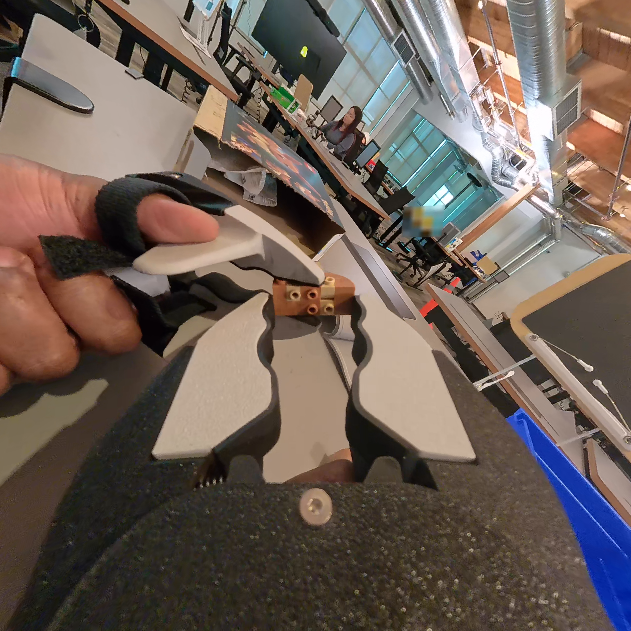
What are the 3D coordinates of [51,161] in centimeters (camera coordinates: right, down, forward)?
(-24.4, -14.2, 25.4)

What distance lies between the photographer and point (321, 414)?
270 mm

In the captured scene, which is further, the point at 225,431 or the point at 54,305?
the point at 54,305

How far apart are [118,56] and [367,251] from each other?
2.36 m

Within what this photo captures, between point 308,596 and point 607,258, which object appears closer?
point 308,596

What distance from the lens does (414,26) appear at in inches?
182.32

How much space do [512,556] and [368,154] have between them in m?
3.84

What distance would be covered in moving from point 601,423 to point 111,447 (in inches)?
25.71

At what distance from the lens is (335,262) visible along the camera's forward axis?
57.2cm

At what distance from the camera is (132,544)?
0.04 meters

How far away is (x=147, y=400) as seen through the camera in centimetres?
7.3

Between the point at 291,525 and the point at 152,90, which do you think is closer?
the point at 291,525

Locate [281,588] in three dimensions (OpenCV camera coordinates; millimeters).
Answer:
(-5, 40, 40)

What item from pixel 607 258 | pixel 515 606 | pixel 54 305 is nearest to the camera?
pixel 515 606

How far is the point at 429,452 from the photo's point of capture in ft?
0.21

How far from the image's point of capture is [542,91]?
10.530 feet

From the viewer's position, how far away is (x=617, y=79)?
3316mm

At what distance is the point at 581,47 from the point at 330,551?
589.1 cm

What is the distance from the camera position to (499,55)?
13.909 feet

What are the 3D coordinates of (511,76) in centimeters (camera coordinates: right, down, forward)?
(305.6, -372.9, 432.7)

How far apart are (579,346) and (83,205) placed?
2.259ft

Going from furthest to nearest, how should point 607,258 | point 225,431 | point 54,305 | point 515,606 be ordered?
point 607,258 → point 54,305 → point 225,431 → point 515,606
